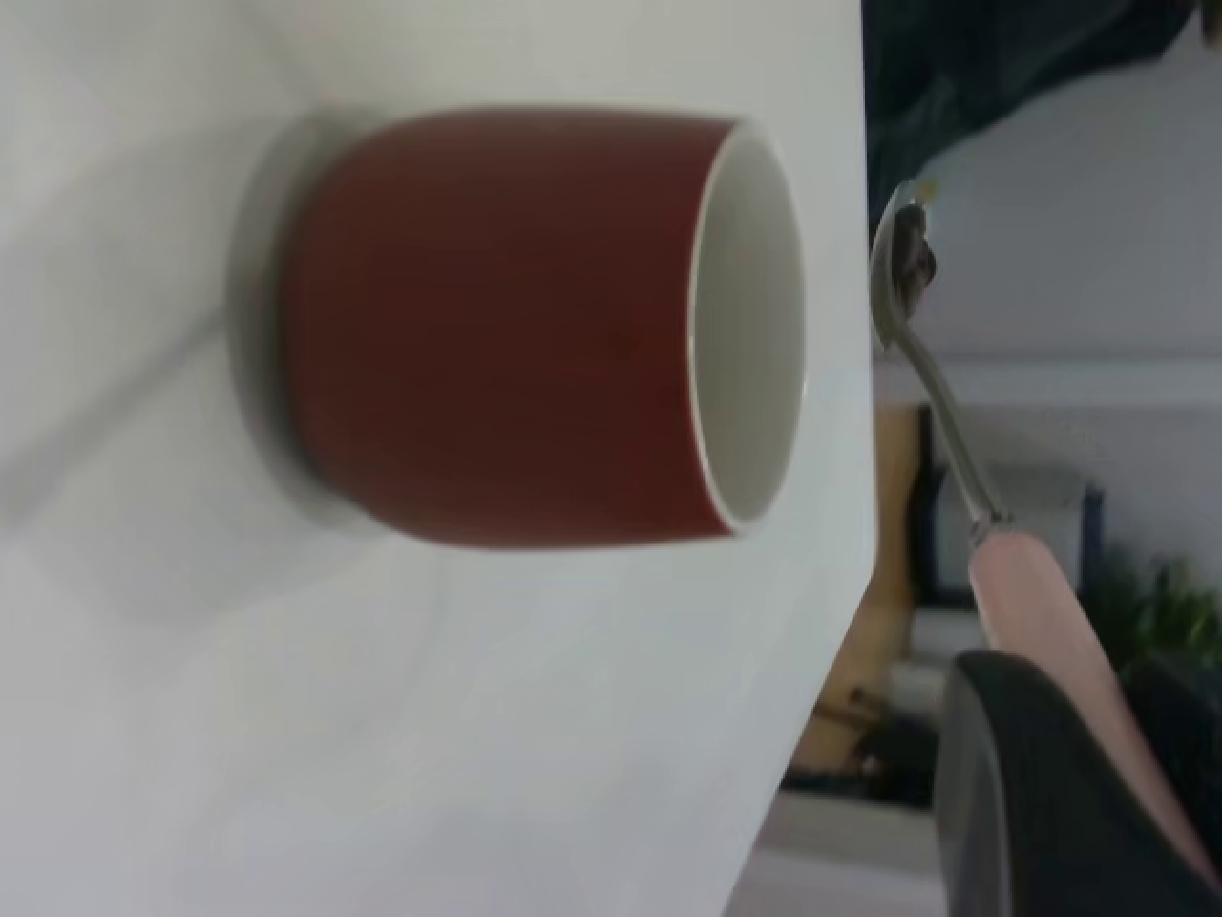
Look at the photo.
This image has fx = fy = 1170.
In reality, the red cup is 113 mm wide.
